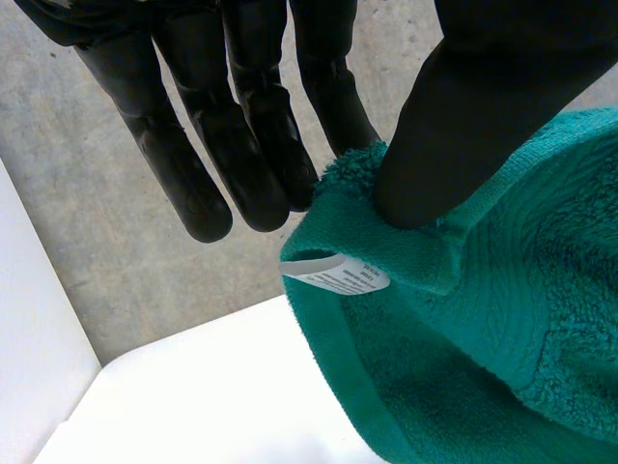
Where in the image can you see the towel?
(502, 320)

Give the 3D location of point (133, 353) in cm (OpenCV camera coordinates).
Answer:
(-29.4, 19.7, 62.9)

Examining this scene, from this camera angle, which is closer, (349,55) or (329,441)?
(329,441)

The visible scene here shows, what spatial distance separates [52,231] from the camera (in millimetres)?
589

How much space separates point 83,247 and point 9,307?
148mm

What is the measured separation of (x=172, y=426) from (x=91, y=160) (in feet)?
1.36

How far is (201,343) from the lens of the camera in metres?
0.58

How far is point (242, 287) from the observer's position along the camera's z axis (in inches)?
26.04

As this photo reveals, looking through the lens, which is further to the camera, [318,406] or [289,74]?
[289,74]

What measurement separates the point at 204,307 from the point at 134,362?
0.443ft

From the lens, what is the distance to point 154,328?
64.5cm

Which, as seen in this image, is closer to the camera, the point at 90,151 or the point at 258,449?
the point at 258,449

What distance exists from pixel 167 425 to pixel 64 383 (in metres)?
0.21

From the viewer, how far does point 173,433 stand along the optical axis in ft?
1.31

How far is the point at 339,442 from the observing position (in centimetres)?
31.9

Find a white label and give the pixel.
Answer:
(338, 275)

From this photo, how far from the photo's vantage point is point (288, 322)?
552mm

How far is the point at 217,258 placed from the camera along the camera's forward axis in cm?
64.6

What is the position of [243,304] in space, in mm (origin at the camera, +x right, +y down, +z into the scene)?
(-116, 120, 664)
